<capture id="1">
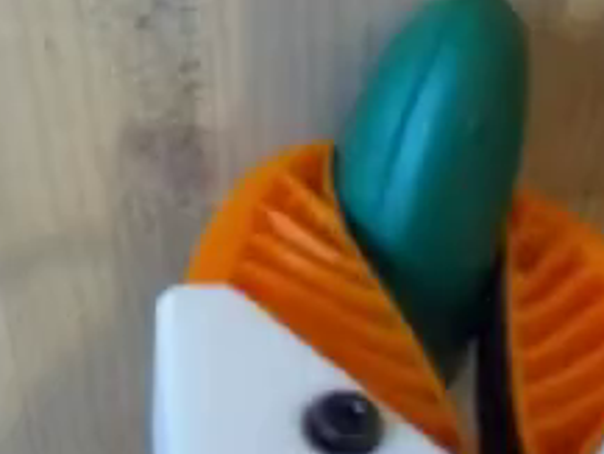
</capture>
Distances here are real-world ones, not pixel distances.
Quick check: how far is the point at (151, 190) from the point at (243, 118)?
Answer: 0.023 m
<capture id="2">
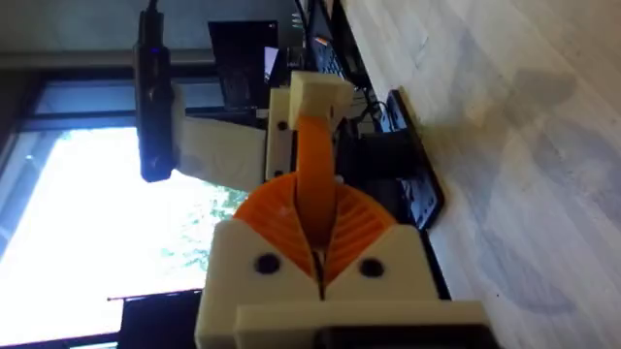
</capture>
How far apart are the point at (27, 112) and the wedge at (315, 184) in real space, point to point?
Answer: 3.411 m
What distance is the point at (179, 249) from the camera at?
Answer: 2.389 m
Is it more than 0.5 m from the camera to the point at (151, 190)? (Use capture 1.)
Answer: no
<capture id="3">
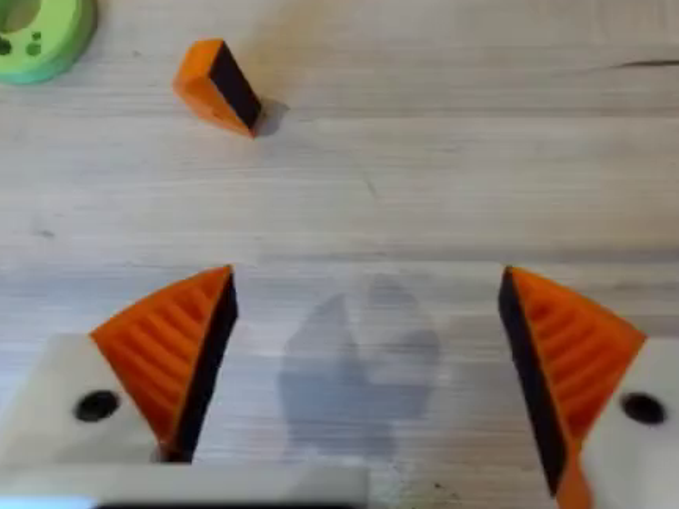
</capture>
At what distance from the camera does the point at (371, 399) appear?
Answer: 0.326 m
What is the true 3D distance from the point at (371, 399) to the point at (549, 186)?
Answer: 0.162 m
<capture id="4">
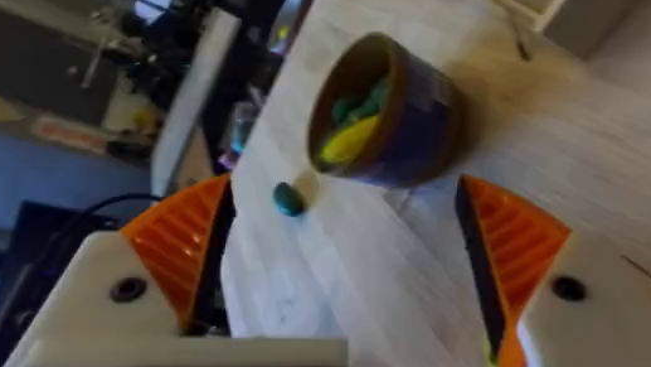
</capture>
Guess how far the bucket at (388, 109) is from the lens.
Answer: 0.359 m
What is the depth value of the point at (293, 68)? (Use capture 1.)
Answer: 0.187 m
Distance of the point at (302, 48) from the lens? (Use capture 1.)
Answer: 0.185 m
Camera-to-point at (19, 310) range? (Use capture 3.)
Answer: 0.355 m
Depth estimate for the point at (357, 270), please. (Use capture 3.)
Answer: 0.338 m
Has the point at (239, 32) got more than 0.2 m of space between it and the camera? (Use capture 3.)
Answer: yes
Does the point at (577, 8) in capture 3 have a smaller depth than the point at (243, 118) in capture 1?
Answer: no
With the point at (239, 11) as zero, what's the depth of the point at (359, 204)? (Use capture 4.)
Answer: -1.309 m
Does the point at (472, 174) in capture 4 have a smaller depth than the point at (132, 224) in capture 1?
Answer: no
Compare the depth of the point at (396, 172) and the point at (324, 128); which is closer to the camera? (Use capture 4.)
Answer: the point at (396, 172)
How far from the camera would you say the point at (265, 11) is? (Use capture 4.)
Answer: 1.854 m
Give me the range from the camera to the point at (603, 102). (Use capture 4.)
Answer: 0.304 m
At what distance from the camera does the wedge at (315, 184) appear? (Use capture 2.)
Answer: 0.174 m
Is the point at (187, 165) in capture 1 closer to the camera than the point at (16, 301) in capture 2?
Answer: yes
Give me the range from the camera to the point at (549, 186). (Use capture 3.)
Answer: 0.334 m
